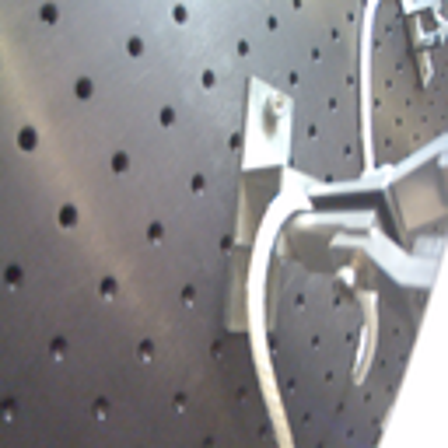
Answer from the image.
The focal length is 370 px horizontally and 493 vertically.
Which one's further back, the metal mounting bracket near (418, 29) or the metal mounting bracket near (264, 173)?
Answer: The metal mounting bracket near (418, 29).
